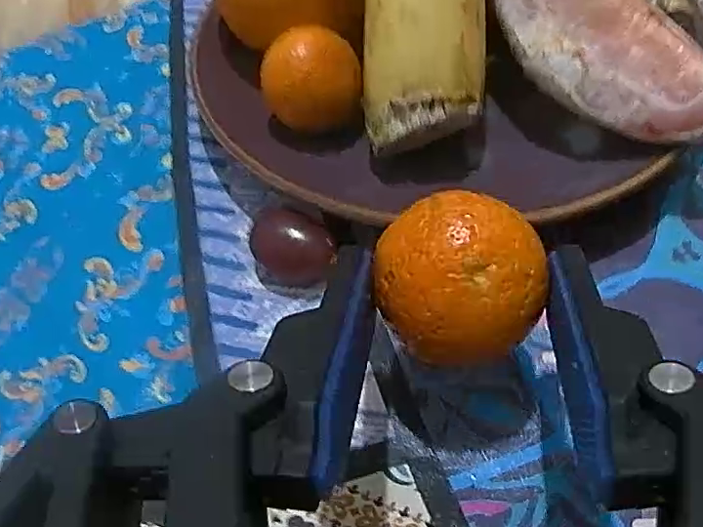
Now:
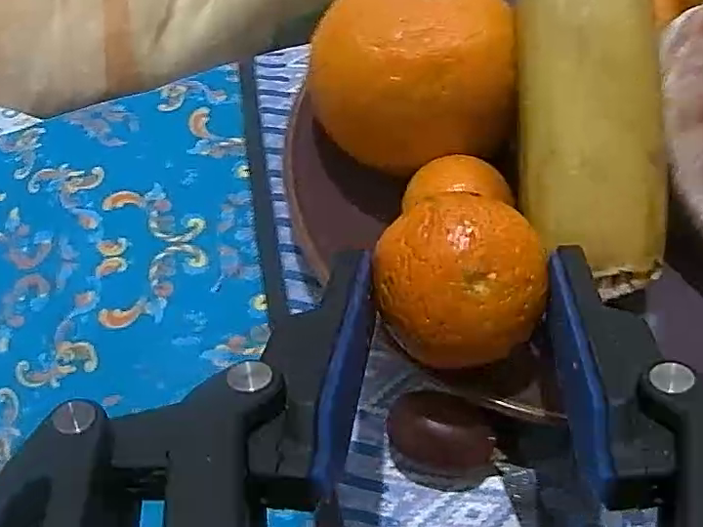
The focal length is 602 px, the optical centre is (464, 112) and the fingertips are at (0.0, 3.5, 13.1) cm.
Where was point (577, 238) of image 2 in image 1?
[396, 72]
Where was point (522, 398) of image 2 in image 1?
[357, 199]
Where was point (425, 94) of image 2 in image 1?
out of view
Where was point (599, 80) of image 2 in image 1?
out of view
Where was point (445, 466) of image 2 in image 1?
[293, 268]
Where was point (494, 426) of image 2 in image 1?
[335, 234]
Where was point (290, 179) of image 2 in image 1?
[196, 67]
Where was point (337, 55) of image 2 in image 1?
out of view
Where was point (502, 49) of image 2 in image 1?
out of view
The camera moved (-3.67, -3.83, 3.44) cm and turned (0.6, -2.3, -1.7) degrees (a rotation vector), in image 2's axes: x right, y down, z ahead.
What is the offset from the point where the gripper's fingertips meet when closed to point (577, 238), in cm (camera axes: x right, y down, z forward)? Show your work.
In image 1: (396, 72)
Lens distortion: small
Without the rotation = (396, 72) rotated by (-0.6, 2.3, 1.7) degrees = (422, 77)
Disparity in y = 77 − 238 = -161 px
Pixels from centre = 77 − 112 = -35 px
Depth = (focal length × move down − pixels from centre × move ahead) ÷ disparity = (602 × (-3.83) − (-35) × 3.44) ÷ (-161) = (-2305.66 − (-120.4)) ÷ (-161) = -2185.26 ÷ (-161) = 13.6 cm
Right of the camera = (x − centre x) × depth ÷ focal length = (577 − 464) × 13.6 ÷ 602 = 2.6 cm
Down from the camera = (y − centre y) × depth ÷ focal length = (238 − 112) × 13.6 ÷ 602 = 2.8 cm
Offset = (right, down, depth) − fingertips = (2.6, 2.8, 13.6) − (0.0, 3.5, 13.1) = (2.6, -0.7, 0.5) cm
Would closing now pinch that exact spot? maybe
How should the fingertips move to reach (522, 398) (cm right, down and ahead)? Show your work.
In image 1: (357, 199)
Lens distortion: too large to triangulate
Estimated depth ≈ 12.1 cm
Right of the camera ≈ 1.3 cm
Down from the camera ≈ 6.3 cm
Offset = (right, down, depth) − fingertips = (1.3, 6.3, 12.1) − (0.0, 3.5, 13.1) = (1.3, 2.8, -1.0) cm
Would closing now pinch that exact spot? no
